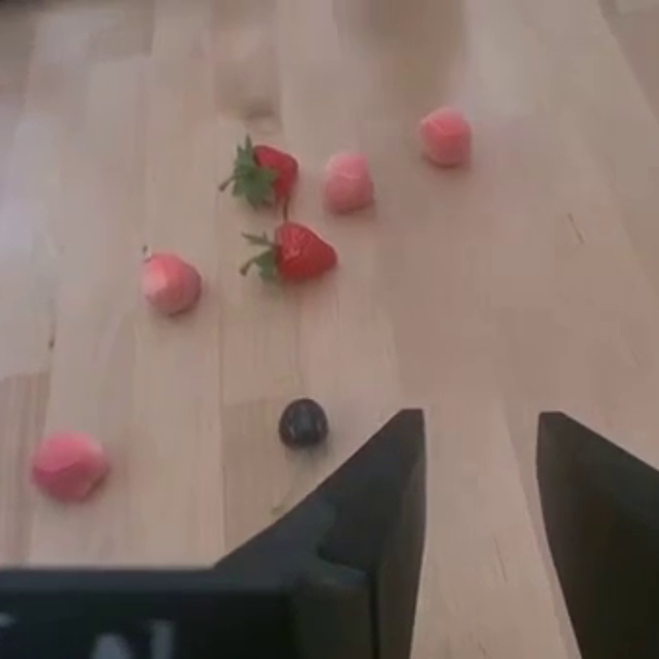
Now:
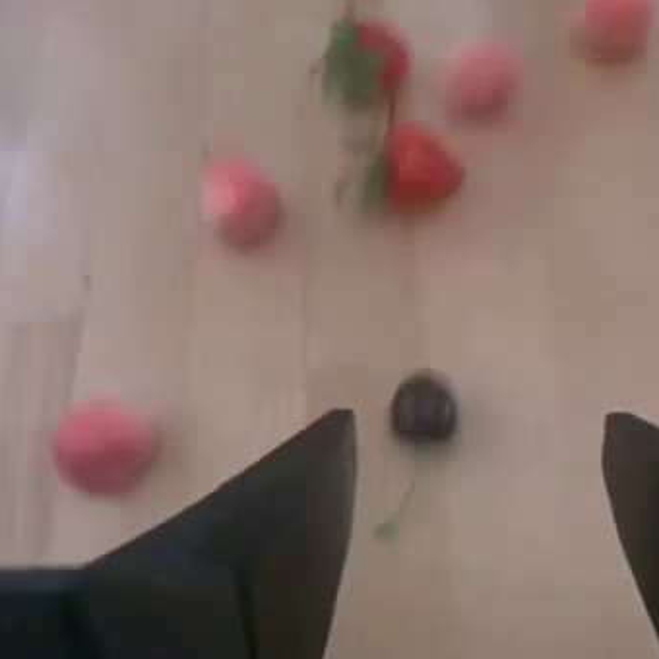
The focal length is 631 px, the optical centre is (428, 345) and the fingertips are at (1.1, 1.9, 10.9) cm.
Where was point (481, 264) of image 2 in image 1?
[349, 322]
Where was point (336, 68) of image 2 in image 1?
[242, 182]
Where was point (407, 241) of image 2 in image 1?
[295, 308]
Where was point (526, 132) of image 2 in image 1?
[384, 224]
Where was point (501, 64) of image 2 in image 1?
[363, 173]
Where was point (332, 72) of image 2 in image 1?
[239, 184]
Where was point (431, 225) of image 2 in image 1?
[312, 296]
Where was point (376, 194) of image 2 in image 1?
[272, 274]
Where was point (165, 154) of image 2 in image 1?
[111, 246]
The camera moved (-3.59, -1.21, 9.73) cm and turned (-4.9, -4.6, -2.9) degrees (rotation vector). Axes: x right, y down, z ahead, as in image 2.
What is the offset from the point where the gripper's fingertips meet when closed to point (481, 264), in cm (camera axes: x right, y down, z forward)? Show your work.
Same point in image 1: (349, 322)
Lens distortion: small
With the camera's turn undone = (349, 322) rotated by (4.9, 4.6, 2.9) degrees = (402, 265)
Parallax in x = 402 - 481 = -79 px
Pixels from centre = 402 - 428 = -26 px
Depth = (focal length * move right - pixels from centre * move ahead) / parallax = (631 * (-3.59) - (-26) * 9.73) / (-79) = (-2265.29 - (-252.98)) / (-79) = -2012.31 / (-79) = 25.5 cm
Right of the camera = (x - centre x) * depth / focal length = (481 - 428) * 25.5 / 631 = 2.1 cm
Down from the camera = (y - centre y) * depth / focal length = (264 - 345) * 25.5 / 631 = -3.3 cm
From the fingertips = (right, down, depth) - fingertips = (2.1, -3.3, 25.5) - (1.1, 1.9, 10.9) = (1.0, -5.2, 14.6) cm
If I closed now, would that point be between the fingertips? no
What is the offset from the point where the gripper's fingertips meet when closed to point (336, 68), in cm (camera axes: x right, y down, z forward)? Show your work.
Same point in image 1: (242, 182)
Lens distortion: small
With the camera's turn undone = (242, 182) rotated by (4.9, 4.6, 2.9) degrees = (302, 119)
Parallax in y = 119 - 68 = 51 px
Pixels from centre = 119 - 345 = -226 px
Depth = (focal length * move down - pixels from centre * move ahead) / parallax = (631 * (-1.21) - (-226) * 9.73) / 51 = (-763.51 - (-2198.98)) / 51 = 1435.47 / 51 = 28.1 cm
Right of the camera = (x - centre x) * depth / focal length = (336 - 428) * 28.1 / 631 = -4.1 cm
Down from the camera = (y - centre y) * depth / focal length = (68 - 345) * 28.1 / 631 = -12.3 cm
From the fingertips = (right, down, depth) - fingertips = (-4.1, -12.3, 28.1) - (1.1, 1.9, 10.9) = (-5.2, -14.2, 17.2) cm
If I closed now, would that point be between the fingertips? no
